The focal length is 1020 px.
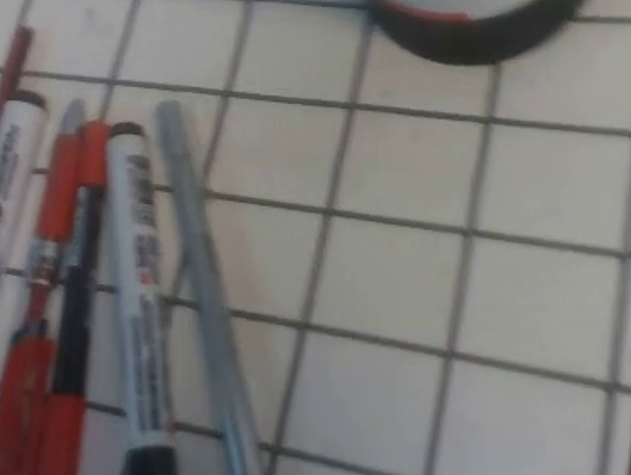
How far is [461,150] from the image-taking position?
34.1cm

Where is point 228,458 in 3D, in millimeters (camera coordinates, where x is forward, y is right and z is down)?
(317, -27, 68)

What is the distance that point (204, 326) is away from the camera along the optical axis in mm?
335

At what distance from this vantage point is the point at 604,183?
1.060 ft

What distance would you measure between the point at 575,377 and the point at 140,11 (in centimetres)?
21.7

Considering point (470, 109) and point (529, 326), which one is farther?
point (470, 109)

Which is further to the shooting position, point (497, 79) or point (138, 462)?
point (497, 79)

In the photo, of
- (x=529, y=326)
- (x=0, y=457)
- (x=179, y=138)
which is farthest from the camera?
(x=179, y=138)

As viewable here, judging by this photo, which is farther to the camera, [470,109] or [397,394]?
[470,109]

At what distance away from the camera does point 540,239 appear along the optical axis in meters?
0.322

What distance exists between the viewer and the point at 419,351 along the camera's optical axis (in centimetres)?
32.0

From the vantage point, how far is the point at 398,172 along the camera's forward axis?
0.344m

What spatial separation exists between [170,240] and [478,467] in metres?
0.130

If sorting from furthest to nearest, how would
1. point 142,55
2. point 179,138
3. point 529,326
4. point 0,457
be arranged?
point 142,55 → point 179,138 → point 0,457 → point 529,326

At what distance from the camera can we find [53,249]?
361 mm

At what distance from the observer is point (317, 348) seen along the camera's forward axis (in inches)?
12.97

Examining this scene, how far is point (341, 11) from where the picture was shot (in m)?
0.374

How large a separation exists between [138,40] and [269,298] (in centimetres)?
12.3

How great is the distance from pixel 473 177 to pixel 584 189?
0.115ft

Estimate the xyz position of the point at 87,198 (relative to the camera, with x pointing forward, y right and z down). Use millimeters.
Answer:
(365, -81, -14)

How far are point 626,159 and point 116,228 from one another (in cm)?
16.9

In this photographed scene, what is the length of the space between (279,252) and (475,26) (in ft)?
0.321

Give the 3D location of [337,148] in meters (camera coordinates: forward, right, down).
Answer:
(0.354, 0.008, -0.031)
